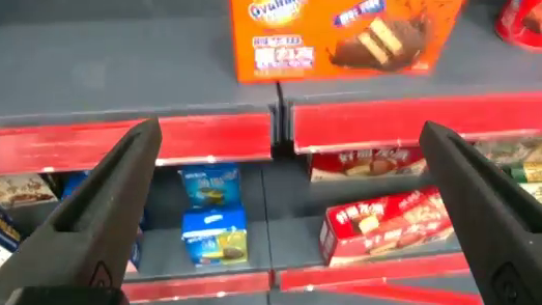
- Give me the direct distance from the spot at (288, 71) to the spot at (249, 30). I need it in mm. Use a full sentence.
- Measured in 3D, the distance from the spot at (288, 71) to the spot at (249, 30) is 56 mm.
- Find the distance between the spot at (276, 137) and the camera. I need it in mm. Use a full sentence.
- Seen from the camera, the spot at (276, 137) lies at a depth of 318 mm.
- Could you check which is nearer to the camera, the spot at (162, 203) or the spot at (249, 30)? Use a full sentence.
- Looking at the spot at (162, 203) and the spot at (249, 30), what sits nearer the lens is the spot at (249, 30).
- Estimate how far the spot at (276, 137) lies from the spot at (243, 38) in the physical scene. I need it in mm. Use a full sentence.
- The distance separating the spot at (243, 38) and the spot at (276, 137) is roughly 94 mm.
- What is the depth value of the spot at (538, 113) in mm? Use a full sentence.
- The spot at (538, 113) has a depth from the camera of 307 mm.
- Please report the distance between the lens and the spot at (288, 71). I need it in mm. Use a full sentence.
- Along the camera's viewing axis, the spot at (288, 71) is 306 mm out.
